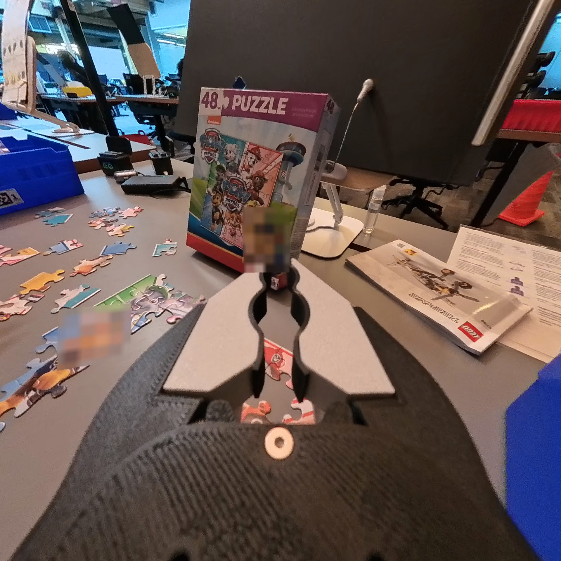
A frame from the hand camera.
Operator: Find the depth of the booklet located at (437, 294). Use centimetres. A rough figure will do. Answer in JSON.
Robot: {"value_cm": 31}
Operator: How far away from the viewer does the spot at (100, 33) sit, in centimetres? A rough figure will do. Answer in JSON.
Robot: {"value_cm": 499}
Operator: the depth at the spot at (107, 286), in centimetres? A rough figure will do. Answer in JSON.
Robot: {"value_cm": 32}
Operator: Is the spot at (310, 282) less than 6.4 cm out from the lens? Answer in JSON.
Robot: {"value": false}
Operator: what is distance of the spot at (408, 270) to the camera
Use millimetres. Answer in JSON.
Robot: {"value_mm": 351}
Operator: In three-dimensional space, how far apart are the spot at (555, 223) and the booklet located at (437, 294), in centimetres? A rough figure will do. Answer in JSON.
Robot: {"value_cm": 282}
